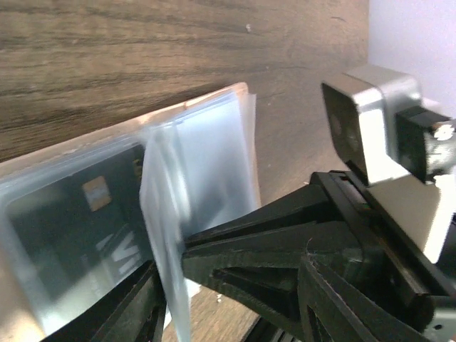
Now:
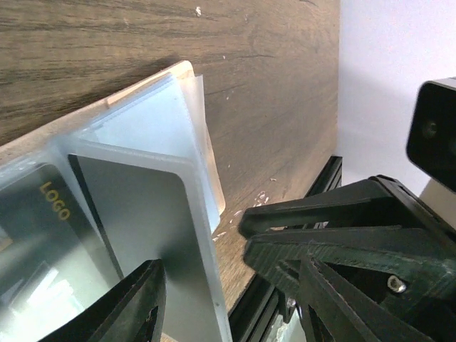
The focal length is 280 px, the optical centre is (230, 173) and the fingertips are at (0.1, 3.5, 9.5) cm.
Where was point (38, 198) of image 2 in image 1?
[130, 169]
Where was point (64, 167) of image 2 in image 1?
[151, 148]
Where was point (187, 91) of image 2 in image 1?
[243, 105]
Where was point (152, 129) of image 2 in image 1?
[215, 129]
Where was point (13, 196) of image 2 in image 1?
[116, 164]
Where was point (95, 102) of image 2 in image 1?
[177, 104]
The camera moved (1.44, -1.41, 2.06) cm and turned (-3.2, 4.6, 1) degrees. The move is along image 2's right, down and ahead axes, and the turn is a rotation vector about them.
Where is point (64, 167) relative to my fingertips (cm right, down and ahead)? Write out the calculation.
Match in image 1: (151, 148)
Lens distortion: small
Without the rotation = (151, 148) rotated by (3.2, -4.6, -1) degrees = (125, 133)
Disparity in x = 125 - 64 = 61 px
Pixels from centre = 125 - 230 = -105 px
Depth = (focal length · move right - pixels from centre · move ahead) / disparity = (280 · 1.44 - (-105) · 2.06) / 61 = (403.2 - (-216.3)) / 61 = 619.5 / 61 = 10.2 cm
Right of the camera = (x - centre x) · depth / focal length = (64 - 230) · 10.2 / 280 = -6.0 cm
Down from the camera = (y - centre y) · depth / focal length = (167 - 173) · 10.2 / 280 = -0.2 cm
Offset = (right, down, depth) - fingertips = (-6.0, -0.2, 10.2) - (0.1, 3.5, 9.5) = (-6.1, -3.7, 0.7) cm
If I closed now, would that point be between the fingertips? no
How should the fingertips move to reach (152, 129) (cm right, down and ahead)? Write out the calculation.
Match in image 1: (215, 129)
Lens distortion: small
Without the rotation = (215, 129) rotated by (3.2, -4.6, -1) degrees = (191, 113)
Disparity in x = 191 - 152 = 39 px
Pixels from centre = 191 - 230 = -39 px
Depth = (focal length · move right - pixels from centre · move ahead) / disparity = (280 · 1.44 - (-39) · 2.06) / 39 = (403.2 - (-80.34)) / 39 = 483.54 / 39 = 12.4 cm
Right of the camera = (x - centre x) · depth / focal length = (152 - 230) · 12.4 / 280 = -3.5 cm
Down from the camera = (y - centre y) · depth / focal length = (129 - 173) · 12.4 / 280 = -1.9 cm
Offset = (right, down, depth) - fingertips = (-3.5, -1.9, 12.4) - (0.1, 3.5, 9.5) = (-3.6, -5.4, 2.9) cm
If I closed now, would that point be between the fingertips? no
